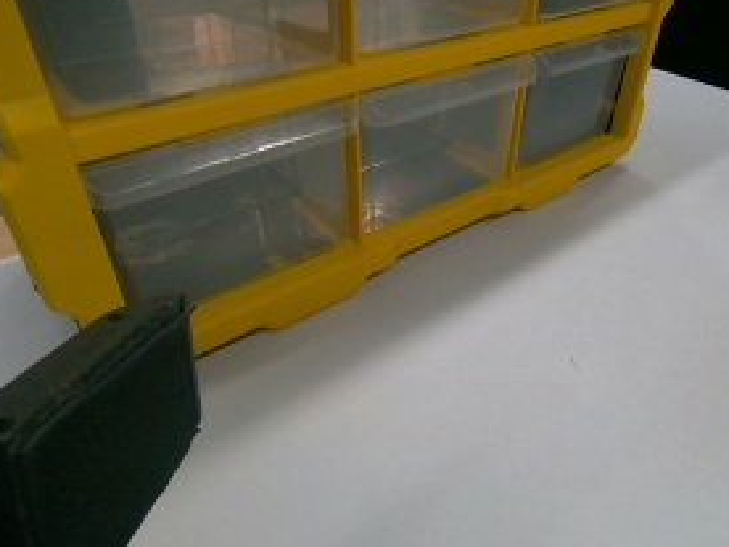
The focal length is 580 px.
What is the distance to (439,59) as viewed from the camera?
0.280 meters

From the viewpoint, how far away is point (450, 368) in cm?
27.0

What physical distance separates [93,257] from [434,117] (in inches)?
7.04

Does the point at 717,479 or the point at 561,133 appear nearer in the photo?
the point at 717,479

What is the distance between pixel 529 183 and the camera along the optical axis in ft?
1.203

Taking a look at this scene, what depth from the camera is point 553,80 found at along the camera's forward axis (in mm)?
353

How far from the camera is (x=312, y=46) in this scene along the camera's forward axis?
0.242 meters

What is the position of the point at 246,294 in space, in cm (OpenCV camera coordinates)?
(-5.5, 1.0, 27.7)

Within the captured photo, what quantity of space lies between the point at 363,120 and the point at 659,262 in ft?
0.665

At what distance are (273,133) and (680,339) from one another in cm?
22.4

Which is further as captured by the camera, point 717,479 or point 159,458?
point 717,479

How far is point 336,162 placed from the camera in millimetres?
279

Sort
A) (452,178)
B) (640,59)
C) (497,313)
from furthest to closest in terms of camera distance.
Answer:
(640,59) > (452,178) > (497,313)

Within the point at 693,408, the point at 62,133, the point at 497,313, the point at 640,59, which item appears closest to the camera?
the point at 62,133

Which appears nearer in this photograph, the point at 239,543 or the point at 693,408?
the point at 239,543

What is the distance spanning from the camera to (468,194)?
0.350 meters

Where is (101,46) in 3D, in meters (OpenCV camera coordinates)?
(-0.086, -0.075, 0.197)

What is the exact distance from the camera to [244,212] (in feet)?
0.866

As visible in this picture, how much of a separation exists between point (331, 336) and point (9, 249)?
0.775 feet

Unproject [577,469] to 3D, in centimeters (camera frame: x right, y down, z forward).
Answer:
(8.6, 7.9, 22.4)

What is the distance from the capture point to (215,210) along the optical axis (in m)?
0.254

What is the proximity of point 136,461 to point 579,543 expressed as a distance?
17.9 cm

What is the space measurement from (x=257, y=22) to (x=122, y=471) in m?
0.192
